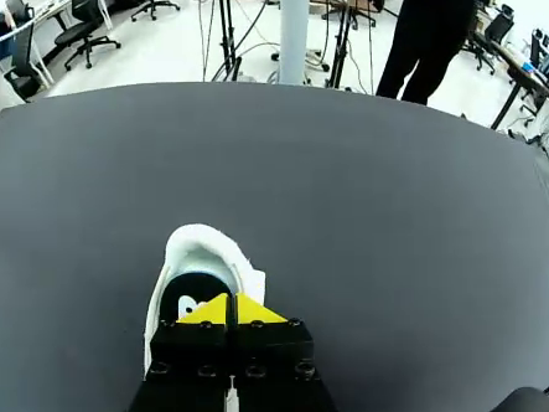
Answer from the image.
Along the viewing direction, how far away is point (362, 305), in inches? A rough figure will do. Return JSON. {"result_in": 10}
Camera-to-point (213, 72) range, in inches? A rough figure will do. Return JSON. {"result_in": 66}
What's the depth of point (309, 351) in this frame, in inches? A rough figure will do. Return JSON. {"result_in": 3}
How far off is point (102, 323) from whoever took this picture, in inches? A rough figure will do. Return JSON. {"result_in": 9}
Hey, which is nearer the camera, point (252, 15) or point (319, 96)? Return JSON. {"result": "point (319, 96)"}
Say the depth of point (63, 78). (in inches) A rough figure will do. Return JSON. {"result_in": 71}
